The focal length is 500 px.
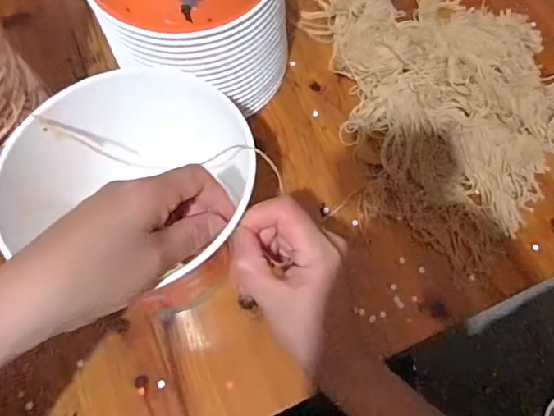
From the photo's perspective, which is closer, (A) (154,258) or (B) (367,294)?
(A) (154,258)

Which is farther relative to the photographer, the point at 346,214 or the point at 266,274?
the point at 346,214

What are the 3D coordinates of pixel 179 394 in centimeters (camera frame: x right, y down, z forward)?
(-7.1, 13.8, 42.0)

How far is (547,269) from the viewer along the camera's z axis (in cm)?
43.2

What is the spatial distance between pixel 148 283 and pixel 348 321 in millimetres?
201

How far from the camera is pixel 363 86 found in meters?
0.499

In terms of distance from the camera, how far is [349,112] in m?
0.505

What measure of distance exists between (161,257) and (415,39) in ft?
1.189

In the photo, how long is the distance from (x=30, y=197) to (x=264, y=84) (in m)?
0.233

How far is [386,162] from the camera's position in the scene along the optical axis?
1.533 ft

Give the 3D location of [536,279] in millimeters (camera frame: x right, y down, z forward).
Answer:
(229, 62, 429)

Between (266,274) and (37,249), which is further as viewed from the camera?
(266,274)

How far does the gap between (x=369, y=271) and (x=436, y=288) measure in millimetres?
59

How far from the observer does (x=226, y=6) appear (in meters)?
0.369

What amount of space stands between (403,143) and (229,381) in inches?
9.95

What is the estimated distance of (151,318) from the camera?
438mm

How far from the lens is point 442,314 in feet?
1.400

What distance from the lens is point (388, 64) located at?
48.3 cm

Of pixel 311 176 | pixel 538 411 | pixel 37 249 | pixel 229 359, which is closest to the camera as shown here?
pixel 37 249

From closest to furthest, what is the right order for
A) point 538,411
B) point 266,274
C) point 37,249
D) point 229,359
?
point 37,249, point 266,274, point 229,359, point 538,411

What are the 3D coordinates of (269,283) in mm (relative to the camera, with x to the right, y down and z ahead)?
(-3, 44, 318)

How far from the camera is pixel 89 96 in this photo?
40.0cm

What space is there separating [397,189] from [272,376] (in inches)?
7.53
